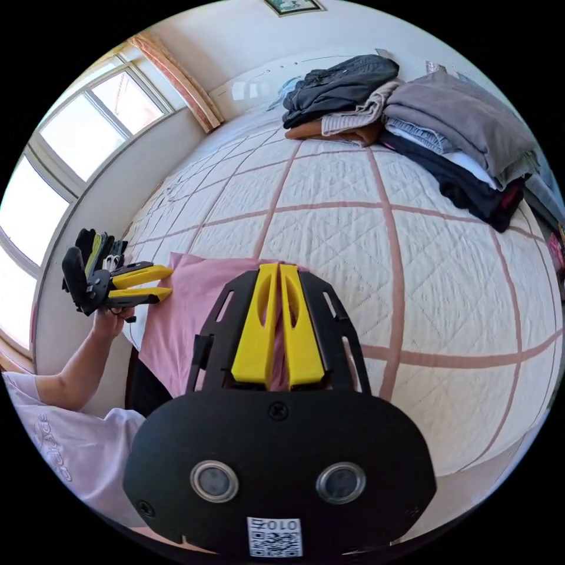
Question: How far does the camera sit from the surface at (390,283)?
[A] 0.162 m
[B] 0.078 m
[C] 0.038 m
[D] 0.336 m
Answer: A

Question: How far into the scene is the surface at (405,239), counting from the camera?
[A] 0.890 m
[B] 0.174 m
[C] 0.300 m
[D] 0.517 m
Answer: B

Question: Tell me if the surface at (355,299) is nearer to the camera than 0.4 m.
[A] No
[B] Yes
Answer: B

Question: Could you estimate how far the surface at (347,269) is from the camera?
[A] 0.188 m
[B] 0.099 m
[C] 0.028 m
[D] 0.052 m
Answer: A

